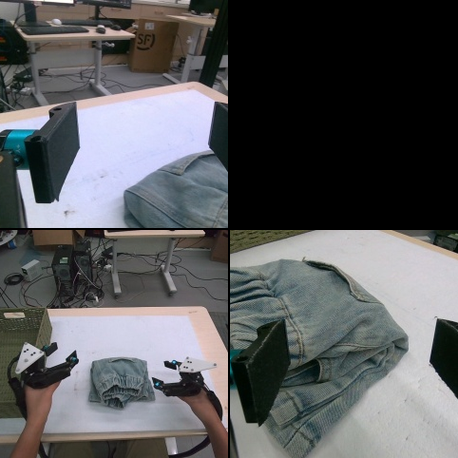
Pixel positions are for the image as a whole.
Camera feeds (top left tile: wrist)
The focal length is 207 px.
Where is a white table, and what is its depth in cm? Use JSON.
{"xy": [134, 123], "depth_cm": 46.1}
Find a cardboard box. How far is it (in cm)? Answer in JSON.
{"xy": [152, 44], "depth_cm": 262.4}
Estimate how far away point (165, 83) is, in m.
2.51
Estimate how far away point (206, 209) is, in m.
0.21
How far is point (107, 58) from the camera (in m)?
2.79
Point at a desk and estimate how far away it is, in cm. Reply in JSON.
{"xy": [67, 36], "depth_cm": 134.5}
